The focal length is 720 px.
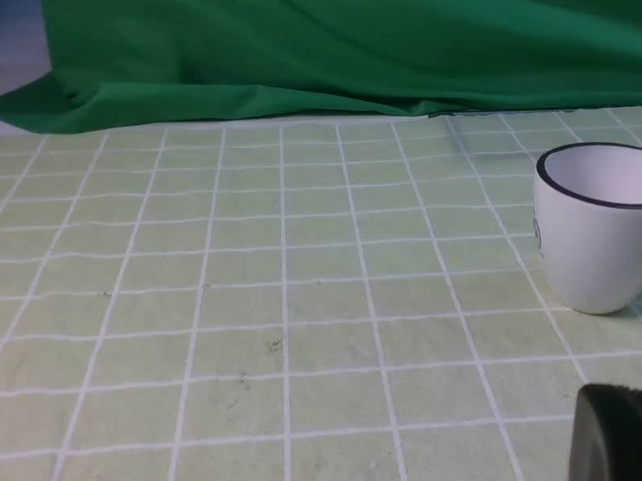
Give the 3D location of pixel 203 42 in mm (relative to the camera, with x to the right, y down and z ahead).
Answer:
(-99, -167, 617)

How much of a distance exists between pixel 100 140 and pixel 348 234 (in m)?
0.249

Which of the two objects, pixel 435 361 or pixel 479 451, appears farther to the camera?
pixel 435 361

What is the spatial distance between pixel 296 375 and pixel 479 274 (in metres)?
0.132

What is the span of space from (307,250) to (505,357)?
0.473 feet

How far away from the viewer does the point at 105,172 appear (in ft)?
1.791

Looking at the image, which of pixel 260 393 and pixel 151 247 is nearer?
pixel 260 393

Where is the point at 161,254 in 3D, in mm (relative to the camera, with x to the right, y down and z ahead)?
(-97, 8, 448)

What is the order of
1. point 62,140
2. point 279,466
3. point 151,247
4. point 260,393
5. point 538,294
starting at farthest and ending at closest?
point 62,140
point 151,247
point 538,294
point 260,393
point 279,466

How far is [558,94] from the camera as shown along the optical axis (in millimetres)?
628

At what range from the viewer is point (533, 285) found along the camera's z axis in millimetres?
406

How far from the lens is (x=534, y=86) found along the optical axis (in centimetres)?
63.0

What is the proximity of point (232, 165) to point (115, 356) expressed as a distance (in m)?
0.221

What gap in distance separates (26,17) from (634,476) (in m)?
0.967

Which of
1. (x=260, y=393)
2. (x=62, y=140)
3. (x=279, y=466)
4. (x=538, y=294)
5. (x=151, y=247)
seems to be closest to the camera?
(x=279, y=466)

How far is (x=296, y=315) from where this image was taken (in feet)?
1.279

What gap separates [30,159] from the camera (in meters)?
0.568

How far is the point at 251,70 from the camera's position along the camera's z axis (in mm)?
627

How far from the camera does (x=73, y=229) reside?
476mm

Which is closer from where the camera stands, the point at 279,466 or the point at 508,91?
the point at 279,466

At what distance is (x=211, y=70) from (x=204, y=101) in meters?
0.030

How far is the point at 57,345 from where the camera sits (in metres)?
0.376

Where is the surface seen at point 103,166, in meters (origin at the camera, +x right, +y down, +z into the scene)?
(-0.163, -0.056, 0.554)
